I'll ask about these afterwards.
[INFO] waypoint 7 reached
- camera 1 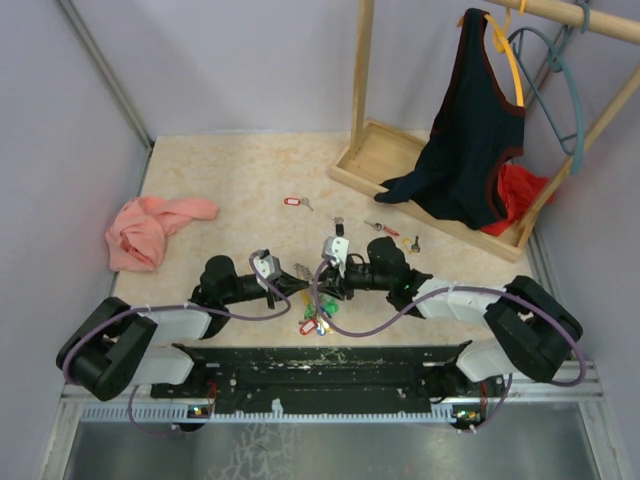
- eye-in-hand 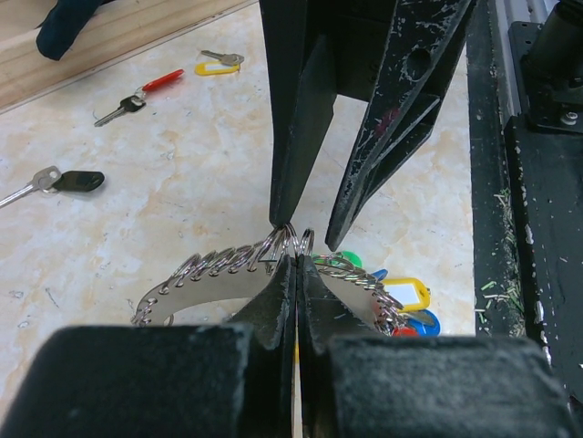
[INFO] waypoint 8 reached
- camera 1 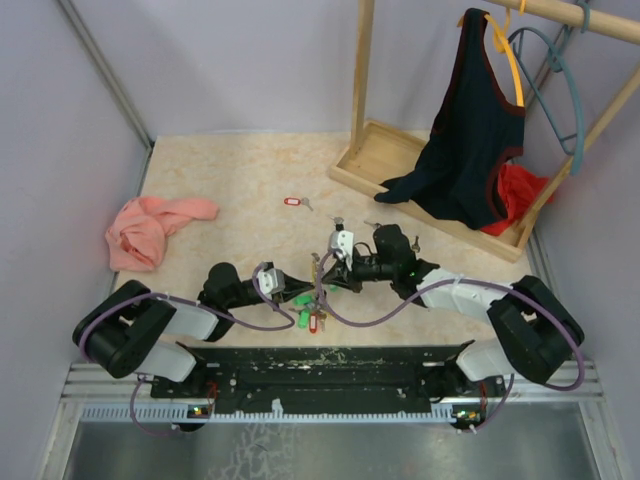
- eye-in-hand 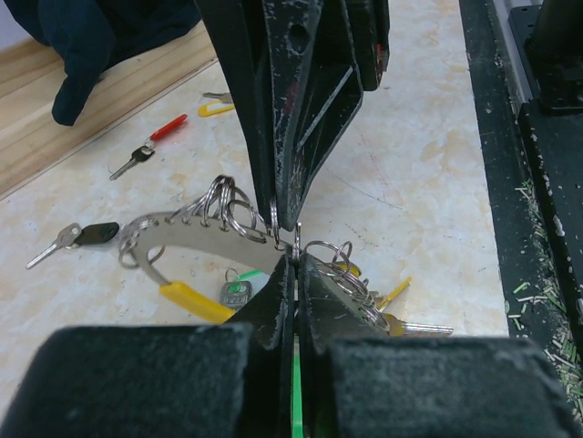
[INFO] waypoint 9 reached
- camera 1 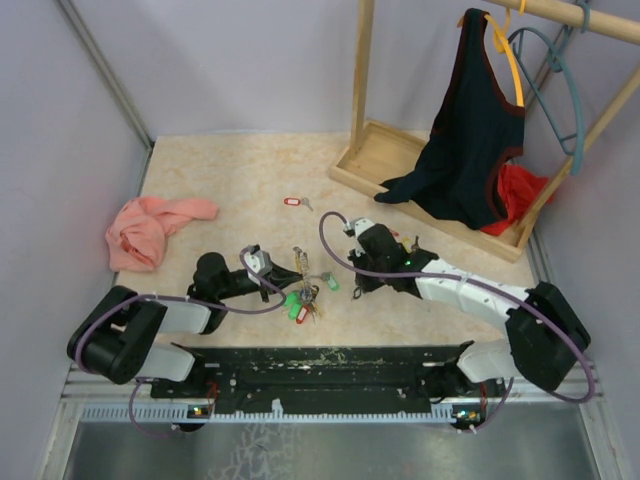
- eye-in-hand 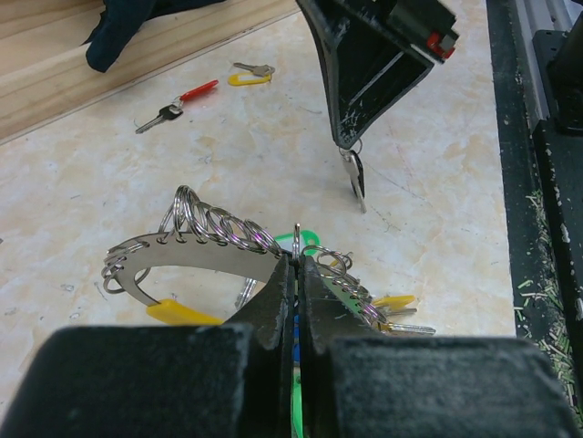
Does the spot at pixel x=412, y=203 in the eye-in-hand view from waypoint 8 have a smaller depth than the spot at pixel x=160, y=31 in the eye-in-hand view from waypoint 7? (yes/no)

Yes.

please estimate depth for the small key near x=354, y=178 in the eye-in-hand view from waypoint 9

0.282 m.

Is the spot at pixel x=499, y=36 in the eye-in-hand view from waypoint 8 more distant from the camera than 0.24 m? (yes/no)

Yes.

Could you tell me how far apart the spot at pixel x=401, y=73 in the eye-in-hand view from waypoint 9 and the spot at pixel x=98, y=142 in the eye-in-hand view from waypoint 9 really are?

0.294 m.

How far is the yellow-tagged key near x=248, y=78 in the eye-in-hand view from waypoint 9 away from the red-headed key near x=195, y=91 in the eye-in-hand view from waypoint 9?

0.066 m.

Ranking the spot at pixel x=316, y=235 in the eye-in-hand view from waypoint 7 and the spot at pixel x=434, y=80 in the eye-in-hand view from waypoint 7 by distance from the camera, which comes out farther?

The spot at pixel x=316, y=235 in the eye-in-hand view from waypoint 7.

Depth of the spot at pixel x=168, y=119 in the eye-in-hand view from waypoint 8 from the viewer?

0.411 m.

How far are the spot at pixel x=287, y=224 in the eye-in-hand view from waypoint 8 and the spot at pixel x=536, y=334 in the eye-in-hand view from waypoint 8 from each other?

0.187 m.

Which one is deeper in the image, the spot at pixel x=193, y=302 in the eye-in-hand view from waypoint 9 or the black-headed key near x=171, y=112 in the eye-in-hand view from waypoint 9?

The black-headed key near x=171, y=112 in the eye-in-hand view from waypoint 9.

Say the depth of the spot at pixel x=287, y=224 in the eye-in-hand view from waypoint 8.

0.159 m.

